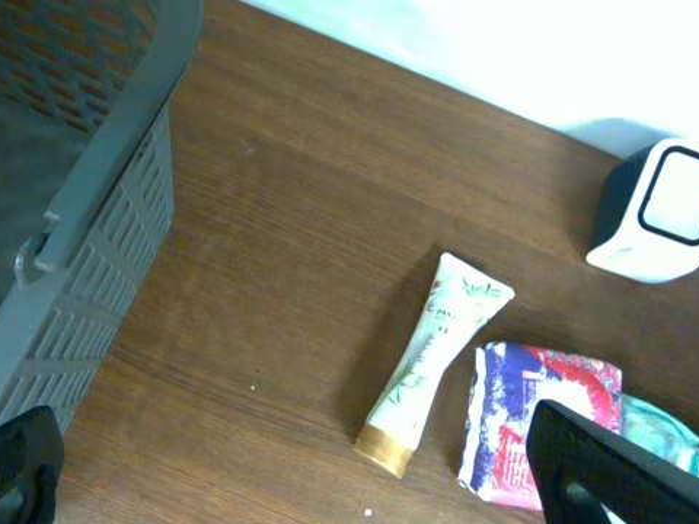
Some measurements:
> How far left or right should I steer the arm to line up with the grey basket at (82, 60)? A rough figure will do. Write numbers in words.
Left sixteen centimetres.
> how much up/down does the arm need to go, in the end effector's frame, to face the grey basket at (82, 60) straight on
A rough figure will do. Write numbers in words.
Up five centimetres.
